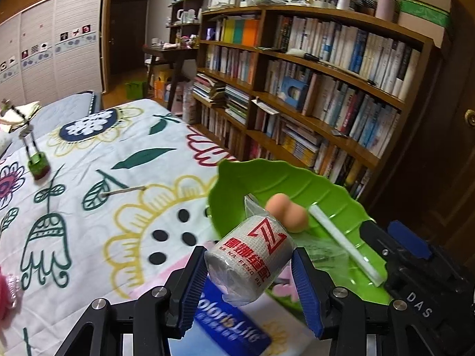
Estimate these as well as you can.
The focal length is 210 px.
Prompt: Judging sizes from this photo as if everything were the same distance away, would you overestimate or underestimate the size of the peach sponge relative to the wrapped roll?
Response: underestimate

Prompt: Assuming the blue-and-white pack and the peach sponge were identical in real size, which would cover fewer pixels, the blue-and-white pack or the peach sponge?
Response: the peach sponge

